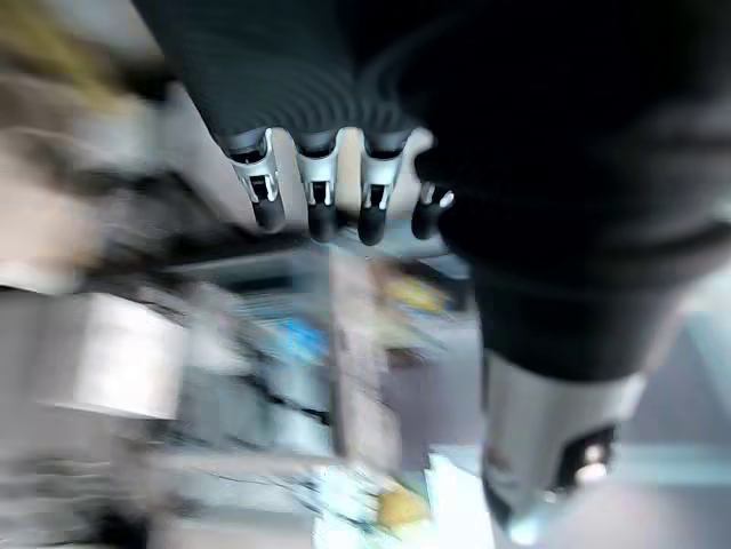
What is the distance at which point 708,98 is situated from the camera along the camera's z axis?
71 millimetres

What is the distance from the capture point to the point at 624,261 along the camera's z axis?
94mm

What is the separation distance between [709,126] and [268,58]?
0.11m

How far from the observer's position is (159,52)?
1.294 ft

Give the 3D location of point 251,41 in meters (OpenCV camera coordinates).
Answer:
(-0.042, -0.086, 0.121)

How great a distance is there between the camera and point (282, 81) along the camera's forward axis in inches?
4.19

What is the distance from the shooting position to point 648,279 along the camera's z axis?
0.304ft

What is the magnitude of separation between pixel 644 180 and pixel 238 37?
0.14 meters

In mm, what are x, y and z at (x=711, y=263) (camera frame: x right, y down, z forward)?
(125, -12, 131)

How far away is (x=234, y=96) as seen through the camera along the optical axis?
0.16m

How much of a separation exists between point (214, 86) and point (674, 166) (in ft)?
0.54

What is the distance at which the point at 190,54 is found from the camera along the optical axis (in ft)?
0.46

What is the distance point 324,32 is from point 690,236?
141 mm

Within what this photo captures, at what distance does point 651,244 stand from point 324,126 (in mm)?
133

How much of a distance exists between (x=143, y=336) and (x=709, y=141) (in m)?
0.95

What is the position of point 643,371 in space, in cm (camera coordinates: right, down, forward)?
(13.6, 3.8, 17.9)

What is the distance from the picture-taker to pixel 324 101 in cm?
11.2

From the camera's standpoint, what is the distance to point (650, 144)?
3.05 inches
